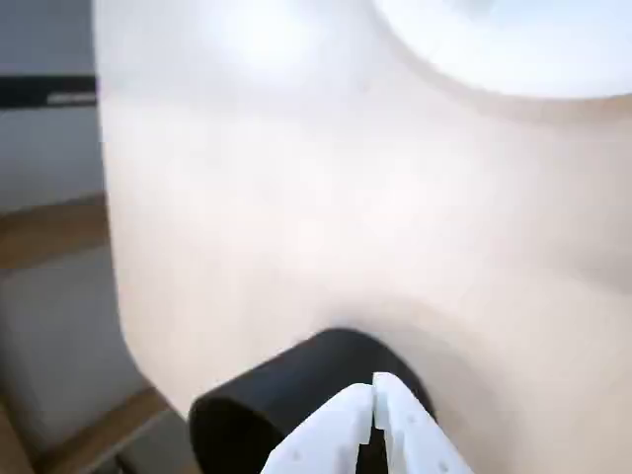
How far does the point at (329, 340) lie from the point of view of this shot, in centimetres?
Approximately 22.6 centimetres.
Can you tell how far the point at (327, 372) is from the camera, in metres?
I'd estimate 0.194 metres.
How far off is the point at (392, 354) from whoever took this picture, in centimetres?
Maybe 22.2 centimetres.
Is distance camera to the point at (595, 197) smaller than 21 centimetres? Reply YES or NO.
YES.
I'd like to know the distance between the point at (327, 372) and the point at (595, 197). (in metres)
I'd say 0.148 metres.
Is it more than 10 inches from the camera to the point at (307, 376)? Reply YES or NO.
NO.
